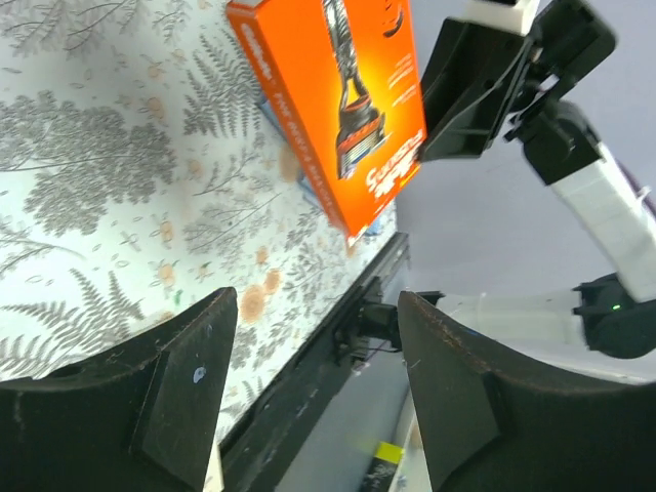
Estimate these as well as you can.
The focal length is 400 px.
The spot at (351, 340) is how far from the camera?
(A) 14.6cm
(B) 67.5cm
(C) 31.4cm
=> B
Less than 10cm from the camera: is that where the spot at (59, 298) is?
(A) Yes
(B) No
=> B
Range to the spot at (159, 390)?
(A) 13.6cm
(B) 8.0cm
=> B
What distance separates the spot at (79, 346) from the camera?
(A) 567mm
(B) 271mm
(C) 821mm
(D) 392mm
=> B
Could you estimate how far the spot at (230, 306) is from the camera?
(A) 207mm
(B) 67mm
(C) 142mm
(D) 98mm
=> C
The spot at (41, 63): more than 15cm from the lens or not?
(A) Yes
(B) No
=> A
